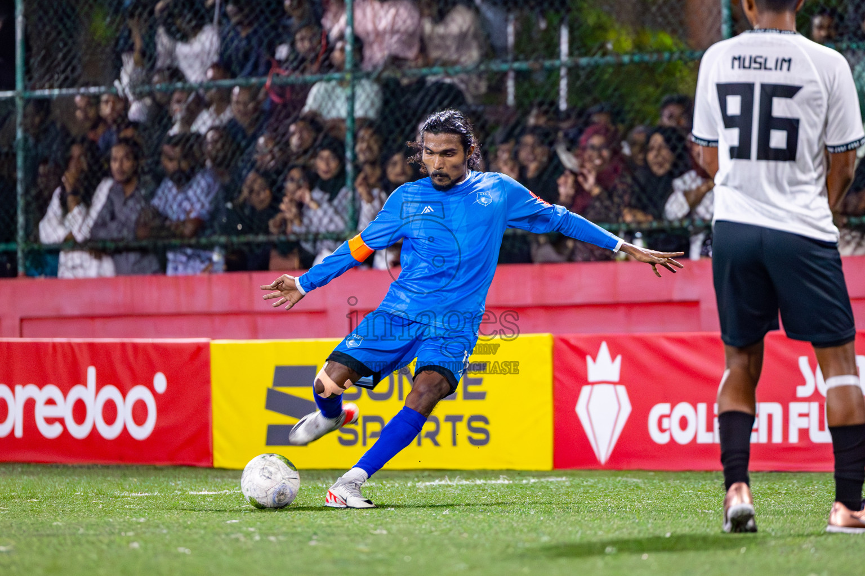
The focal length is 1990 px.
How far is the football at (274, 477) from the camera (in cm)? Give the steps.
Endpoints: (240, 482), (300, 482)
Physical size ≈ 28.0 cm
Apparent size = 300 - 240 = 60 px
Distance from the camera = focal length × physical size / apparent size = 1990 × 28.0 / 60 = 928.7 cm
